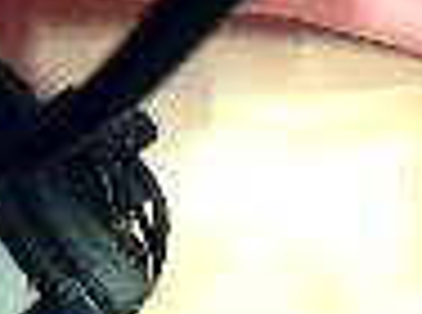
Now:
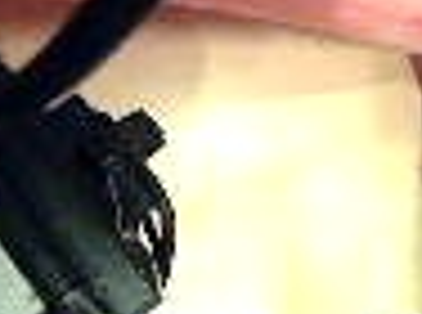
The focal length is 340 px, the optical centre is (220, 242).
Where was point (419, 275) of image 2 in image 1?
out of view
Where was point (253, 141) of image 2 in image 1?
[306, 226]
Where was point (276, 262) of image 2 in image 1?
out of view
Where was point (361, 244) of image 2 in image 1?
out of view
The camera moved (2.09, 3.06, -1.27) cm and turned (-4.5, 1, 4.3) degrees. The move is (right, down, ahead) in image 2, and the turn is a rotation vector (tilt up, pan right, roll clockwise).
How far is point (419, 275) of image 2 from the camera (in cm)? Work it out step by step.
Match in image 1: out of view, so can't triangulate
Estimated depth ≈ 28.2 cm
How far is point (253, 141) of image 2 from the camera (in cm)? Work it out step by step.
Match in image 1: (306, 226)
Lens distortion: small
Without the rotation = (306, 226) rotated by (4.5, -1, -4.3) degrees = (298, 193)
Shift in y = 193 − 141 = 52 px
Pixels from centre = 193 − 242 = -49 px
Depth = (focal length × move down − pixels from centre × move ahead) / shift = (340 × 3.06 − (-49) × (-1.27)) / 52 = (1040.4 − 62.23) / 52 = 978.17 / 52 = 18.8 cm
